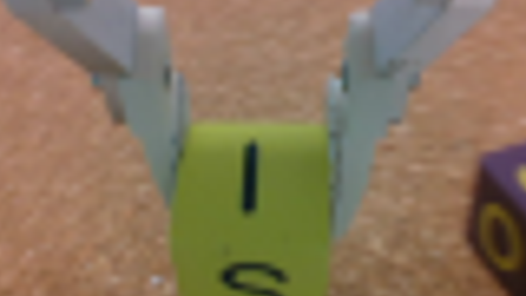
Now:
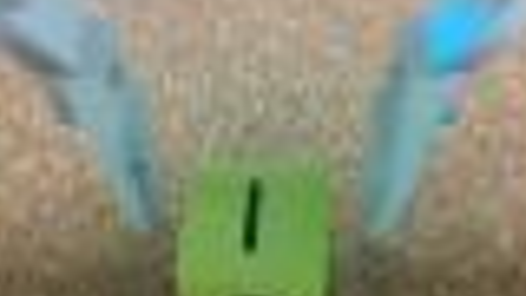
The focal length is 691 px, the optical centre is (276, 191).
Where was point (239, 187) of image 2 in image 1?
moved
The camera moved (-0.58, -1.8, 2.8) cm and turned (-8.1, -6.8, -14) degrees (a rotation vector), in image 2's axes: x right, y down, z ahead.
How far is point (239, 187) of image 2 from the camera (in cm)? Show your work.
Match in image 1: it moved, so can't triangulate
Depth by eye ≈ 16.3 cm
